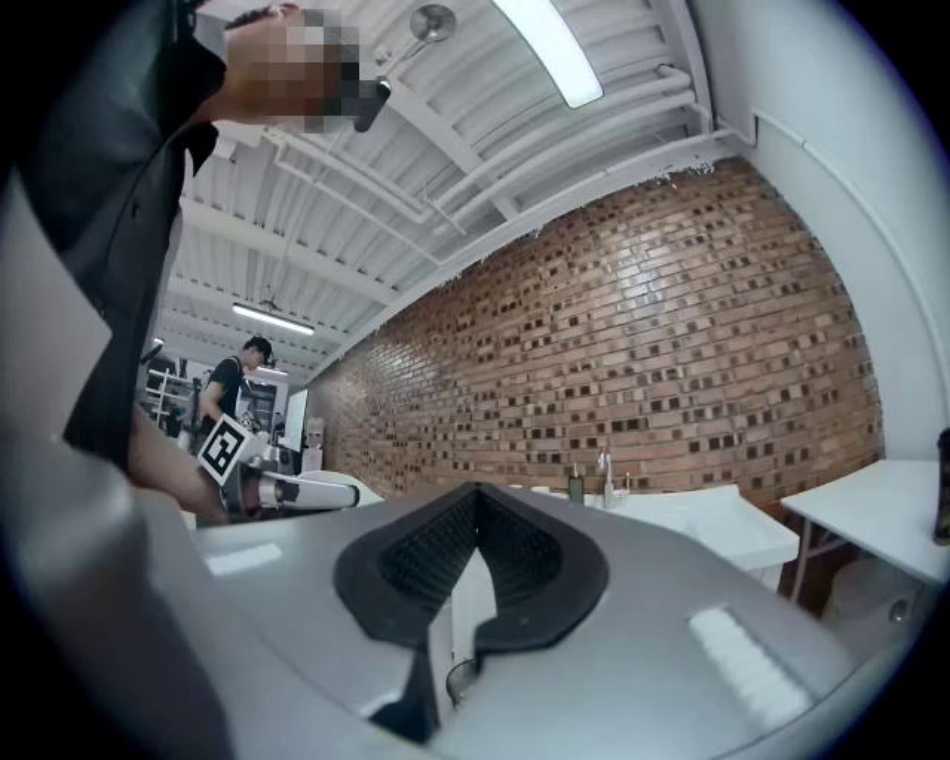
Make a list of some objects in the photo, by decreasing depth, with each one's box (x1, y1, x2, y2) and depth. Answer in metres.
1. chrome faucet: [598, 448, 615, 509]; 0.862 m
2. dark soap bottle: [569, 463, 585, 506]; 0.813 m

